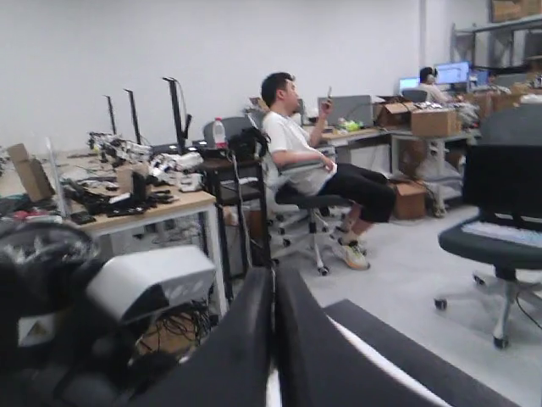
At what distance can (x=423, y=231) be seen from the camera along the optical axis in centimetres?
327.0

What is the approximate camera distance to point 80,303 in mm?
206

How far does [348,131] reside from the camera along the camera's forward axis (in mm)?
3741

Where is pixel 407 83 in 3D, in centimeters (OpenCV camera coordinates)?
(168.5, -126.0, 514.9)

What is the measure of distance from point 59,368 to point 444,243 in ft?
6.68

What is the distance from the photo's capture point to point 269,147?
8.106 feet

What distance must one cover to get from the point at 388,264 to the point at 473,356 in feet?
3.32

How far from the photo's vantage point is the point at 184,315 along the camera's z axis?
2.07 metres

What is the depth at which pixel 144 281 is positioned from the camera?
19.1 cm

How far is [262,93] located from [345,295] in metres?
1.36

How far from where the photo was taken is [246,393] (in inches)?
2.45

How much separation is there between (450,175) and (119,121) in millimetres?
2892

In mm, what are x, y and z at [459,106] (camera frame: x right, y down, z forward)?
(1576, -662, 3497)

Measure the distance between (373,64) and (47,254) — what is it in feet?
16.78

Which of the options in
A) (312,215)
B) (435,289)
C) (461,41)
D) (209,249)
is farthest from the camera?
(461,41)

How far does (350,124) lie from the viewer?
376.6 centimetres

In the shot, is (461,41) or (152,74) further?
(461,41)

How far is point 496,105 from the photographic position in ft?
12.17

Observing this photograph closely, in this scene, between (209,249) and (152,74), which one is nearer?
(209,249)

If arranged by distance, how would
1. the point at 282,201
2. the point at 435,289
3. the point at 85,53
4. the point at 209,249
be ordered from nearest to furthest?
the point at 209,249 < the point at 435,289 < the point at 282,201 < the point at 85,53

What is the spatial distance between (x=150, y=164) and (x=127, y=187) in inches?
8.43

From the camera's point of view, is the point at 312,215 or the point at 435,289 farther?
the point at 312,215

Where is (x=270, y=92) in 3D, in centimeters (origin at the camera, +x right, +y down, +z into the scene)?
(-0.7, -58.9, 263.4)
